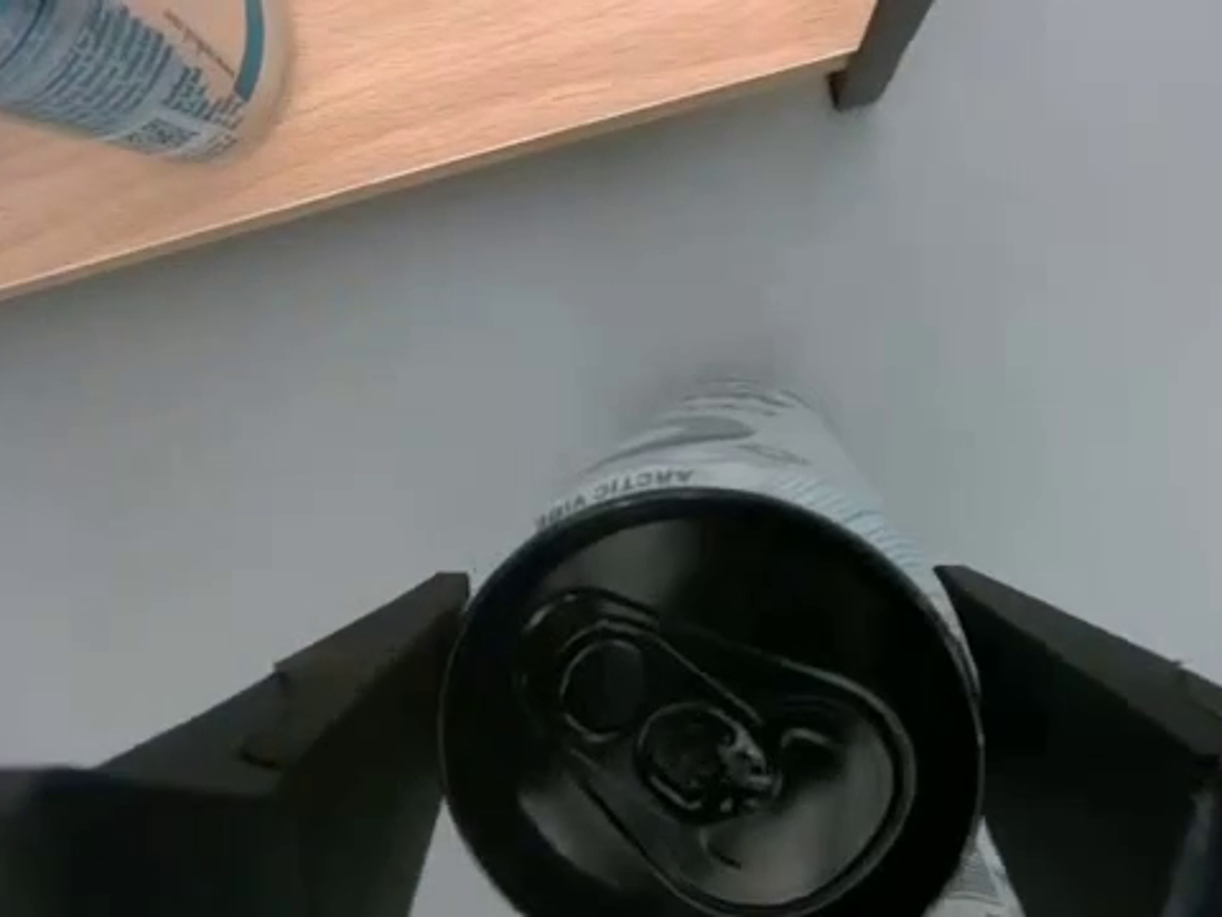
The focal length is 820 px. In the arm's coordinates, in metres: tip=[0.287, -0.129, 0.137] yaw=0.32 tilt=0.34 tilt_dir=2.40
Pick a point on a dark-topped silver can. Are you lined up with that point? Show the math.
Dark-topped silver can: pixel (714, 701)
Going straight down, the gripper lands at: (679, 603)
Offset right in the picture ≈ 0.006 m
Offset up in the picture ≈ -0.004 m
Picture right, in the arm's axes = (cos(yaw), sin(yaw)) = (cos(0.32), sin(0.32)) = (0.949, 0.315)
Picture up, in the arm's axes = (-sin(yaw), cos(yaw)) = (-0.315, 0.949)
Move = offset right × picture right + offset up × picture up = 0.006 × (0.949, 0.315) + (-0.004) × (-0.315, 0.949) = (0.007, -0.002) m
New position = tip + move = (0.287, -0.129) + (0.007, -0.002) = (0.294, -0.131) m
Length of the move = √(0.007² + (-0.002)²) = 0.007 m
Lined up (within 0.02 m)? 0.007 < 0.02, so yes
